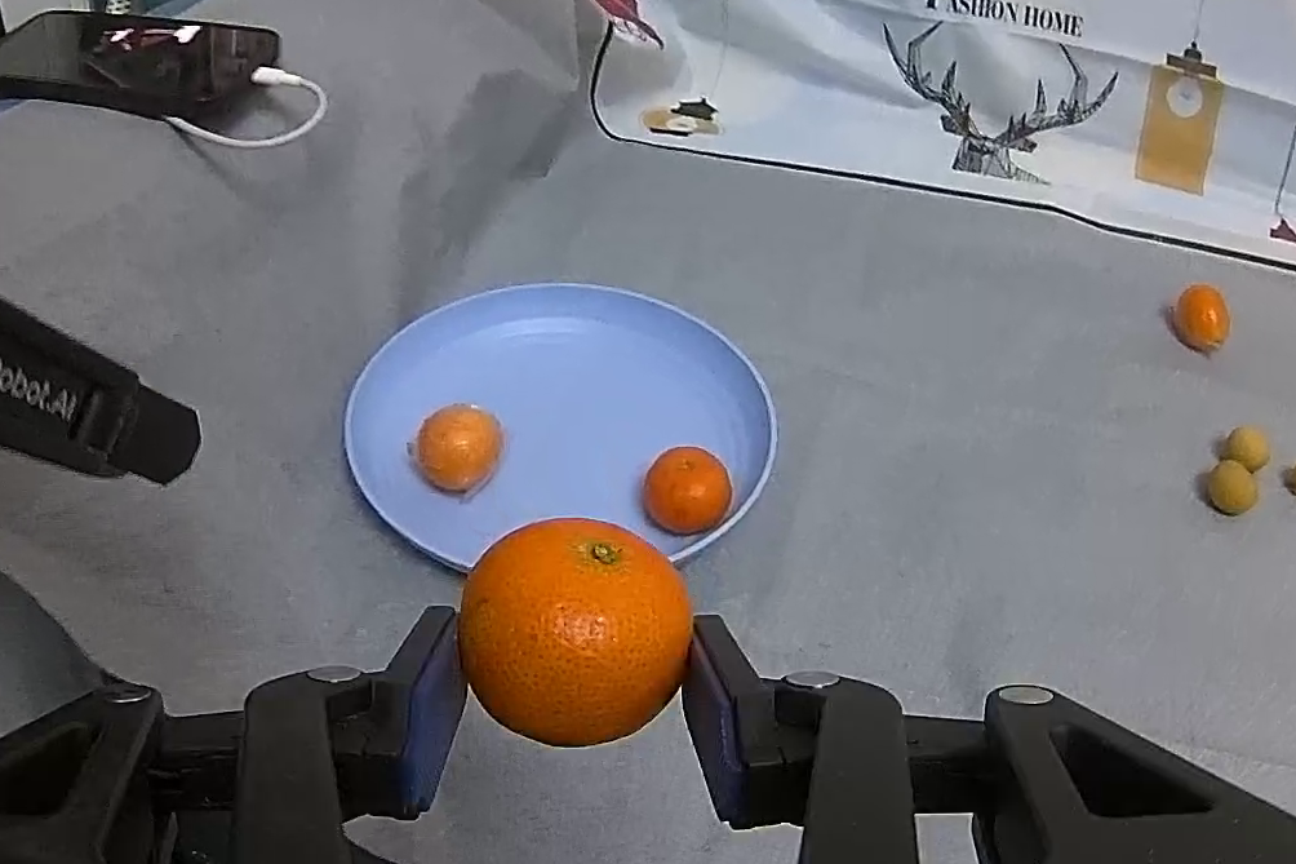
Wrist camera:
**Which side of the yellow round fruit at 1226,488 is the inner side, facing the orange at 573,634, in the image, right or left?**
left

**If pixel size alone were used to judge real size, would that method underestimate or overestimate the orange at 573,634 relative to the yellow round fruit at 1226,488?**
overestimate

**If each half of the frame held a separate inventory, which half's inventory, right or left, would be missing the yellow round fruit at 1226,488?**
left

